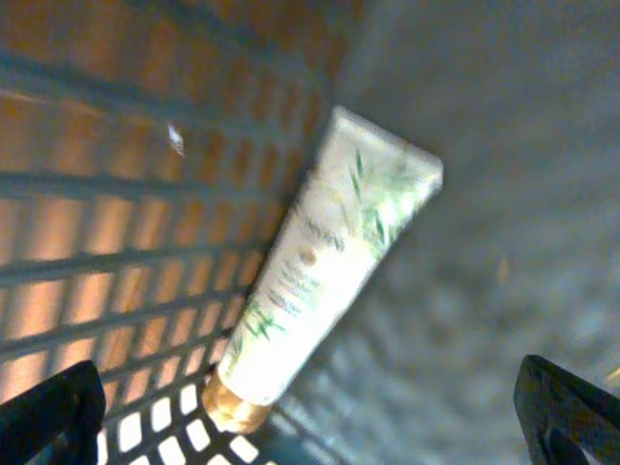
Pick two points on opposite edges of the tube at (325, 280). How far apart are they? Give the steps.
Physical size: about 21.5 cm
Edges: (259, 426), (392, 136)
Apparent size = sqrt((392 - 259)^2 + (426 - 136)^2) = 319 px
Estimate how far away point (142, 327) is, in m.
0.221
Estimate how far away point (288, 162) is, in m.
0.253
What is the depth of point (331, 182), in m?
0.260
